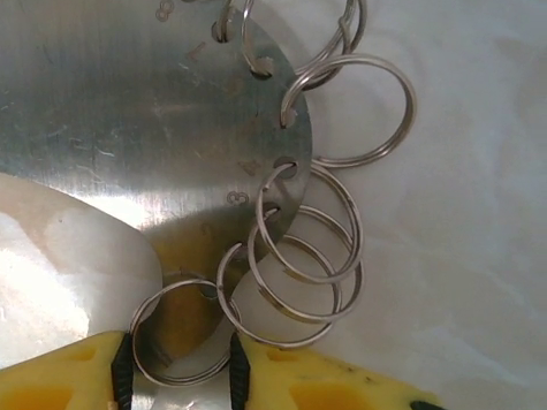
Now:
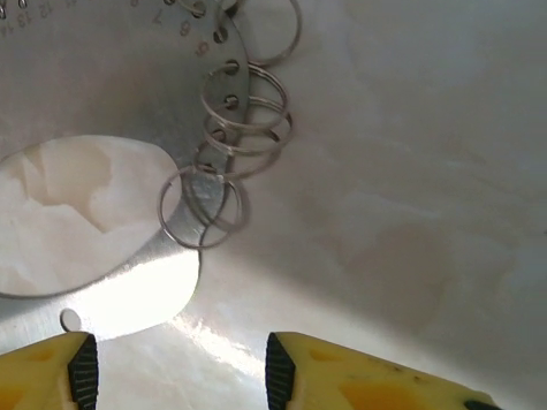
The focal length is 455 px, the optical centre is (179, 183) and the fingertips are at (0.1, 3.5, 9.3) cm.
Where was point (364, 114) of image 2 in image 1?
[487, 240]
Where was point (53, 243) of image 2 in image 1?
out of view
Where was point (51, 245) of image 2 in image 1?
out of view
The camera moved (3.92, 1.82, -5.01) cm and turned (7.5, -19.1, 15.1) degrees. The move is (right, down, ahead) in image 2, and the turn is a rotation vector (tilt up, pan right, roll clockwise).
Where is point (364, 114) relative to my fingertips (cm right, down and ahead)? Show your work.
Match in image 1: (487, 240)
Lens distortion: small
Without the rotation = (487, 240) rotated by (-7.5, 19.1, -15.1) degrees = (812, 193)
Shift in x = 812 - 364 = 448 px
Pixels from centre = 812 - 179 = 633 px
Depth = (focal length * move right - pixels from centre * move ahead) / shift = (455 * 3.92 - 633 * (-5.01)) / 448 = (1783.6 - (-3171.33)) / 448 = 4954.93 / 448 = 11.1 cm
Right of the camera = (x - centre x) * depth / focal length = (364 - 179) * 11.1 / 455 = 4.5 cm
Down from the camera = (y - centre y) * depth / focal length = (114 - 183) * 11.1 / 455 = -1.7 cm
Offset = (right, down, depth) - fingertips = (4.5, -1.7, 11.1) - (0.1, 3.5, 9.3) = (4.4, -5.2, 1.8) cm
Between the fingers? no
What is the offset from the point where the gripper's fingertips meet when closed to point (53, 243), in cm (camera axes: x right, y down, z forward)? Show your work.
Match in image 1: out of view, so can't triangulate
Estimated depth ≈ 15.8 cm
Right of the camera = (x - centre x) * depth / focal length = (53 - 179) * 15.8 / 455 = -4.4 cm
Down from the camera = (y - centre y) * depth / focal length = (243 - 183) * 15.8 / 455 = 2.1 cm
Offset = (right, down, depth) - fingertips = (-4.4, 2.1, 15.8) - (0.1, 3.5, 9.3) = (-4.5, -1.4, 6.5) cm
Between the fingers? no
